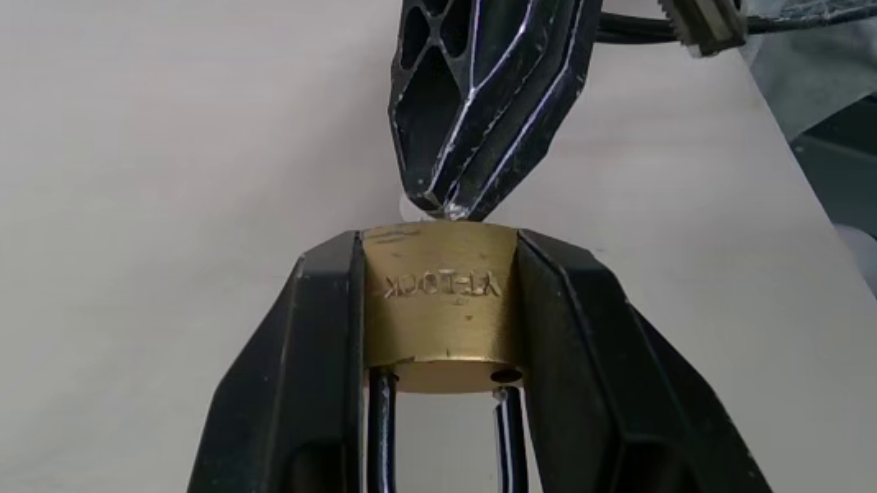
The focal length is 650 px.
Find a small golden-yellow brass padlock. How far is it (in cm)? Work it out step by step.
Pixel: (440, 309)
Edge pixels: (443, 222), (445, 391)
Size in the image = √((445 - 443)² + (391 - 222)²) = 169 px
Actual size ≈ 2.4 cm
Distance = focal length · actual size / size in the image = 650 · 2.4 / 169 = 9.2 cm
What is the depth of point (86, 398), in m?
0.180
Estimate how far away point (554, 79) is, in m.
0.100
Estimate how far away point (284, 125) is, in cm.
25.3
